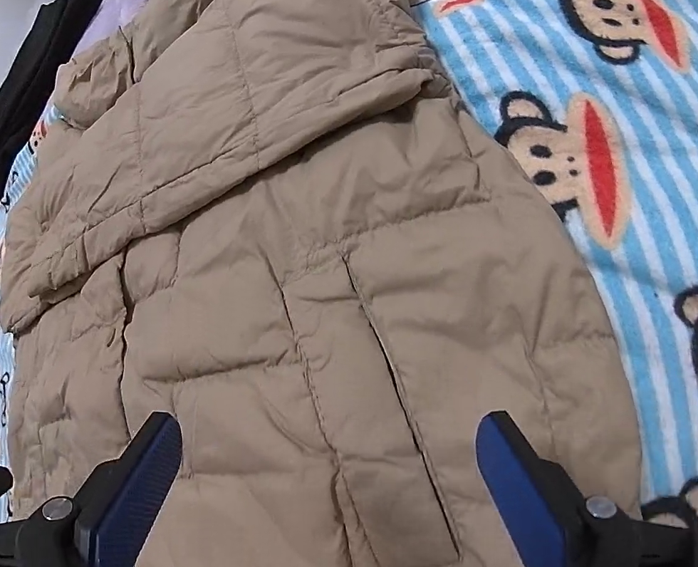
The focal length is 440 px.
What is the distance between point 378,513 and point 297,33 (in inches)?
10.32

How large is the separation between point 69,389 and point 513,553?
319 millimetres

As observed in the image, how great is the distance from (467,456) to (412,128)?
14.7 centimetres

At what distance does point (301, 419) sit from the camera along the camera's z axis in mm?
190

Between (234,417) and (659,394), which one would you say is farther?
(234,417)

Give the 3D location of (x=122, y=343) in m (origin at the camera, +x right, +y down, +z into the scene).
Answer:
(-0.156, 0.040, 0.273)

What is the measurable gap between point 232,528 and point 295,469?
5.3cm

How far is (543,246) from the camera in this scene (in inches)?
6.39

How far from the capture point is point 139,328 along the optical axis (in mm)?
264

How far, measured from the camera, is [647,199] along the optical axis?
0.163m

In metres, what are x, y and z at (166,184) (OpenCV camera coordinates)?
(-0.118, -0.065, 0.264)

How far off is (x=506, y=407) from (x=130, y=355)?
0.230 meters

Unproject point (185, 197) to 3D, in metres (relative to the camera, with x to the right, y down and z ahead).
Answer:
(-0.100, -0.054, 0.255)

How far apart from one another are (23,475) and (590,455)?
51.9cm

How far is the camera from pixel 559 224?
0.166 metres

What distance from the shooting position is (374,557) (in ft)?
0.516

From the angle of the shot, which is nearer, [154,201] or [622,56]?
[622,56]

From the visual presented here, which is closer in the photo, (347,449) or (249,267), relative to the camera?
(347,449)

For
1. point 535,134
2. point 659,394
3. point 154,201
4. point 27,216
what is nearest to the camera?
point 659,394

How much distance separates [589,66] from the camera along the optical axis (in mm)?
181

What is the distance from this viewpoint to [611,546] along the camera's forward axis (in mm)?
56

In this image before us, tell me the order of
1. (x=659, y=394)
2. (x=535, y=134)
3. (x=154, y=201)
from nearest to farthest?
1. (x=659, y=394)
2. (x=535, y=134)
3. (x=154, y=201)

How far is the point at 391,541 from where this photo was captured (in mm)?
156
